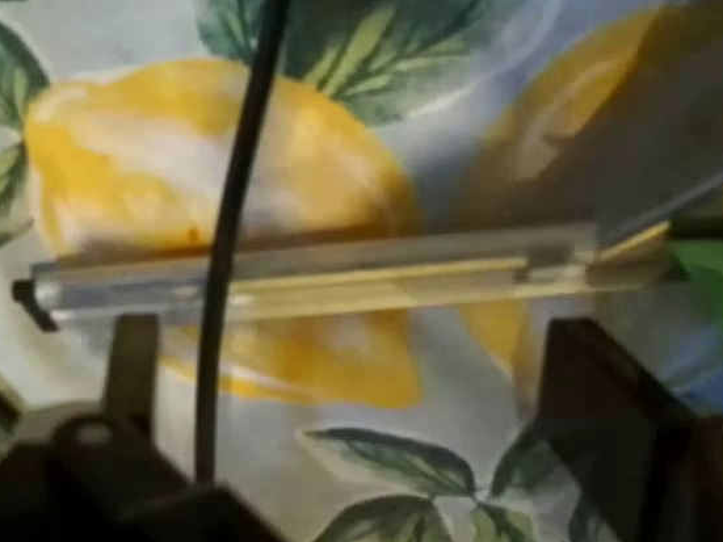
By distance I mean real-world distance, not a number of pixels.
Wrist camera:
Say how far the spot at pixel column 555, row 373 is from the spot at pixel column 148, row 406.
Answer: roughly 74 mm
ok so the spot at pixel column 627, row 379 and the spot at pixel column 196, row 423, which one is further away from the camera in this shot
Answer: the spot at pixel column 196, row 423
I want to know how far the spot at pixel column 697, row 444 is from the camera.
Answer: roughly 129 mm
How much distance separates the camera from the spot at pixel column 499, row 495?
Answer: roughly 206 mm
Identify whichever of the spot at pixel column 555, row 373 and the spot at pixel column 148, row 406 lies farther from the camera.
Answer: the spot at pixel column 555, row 373
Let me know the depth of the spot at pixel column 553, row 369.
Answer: roughly 172 mm
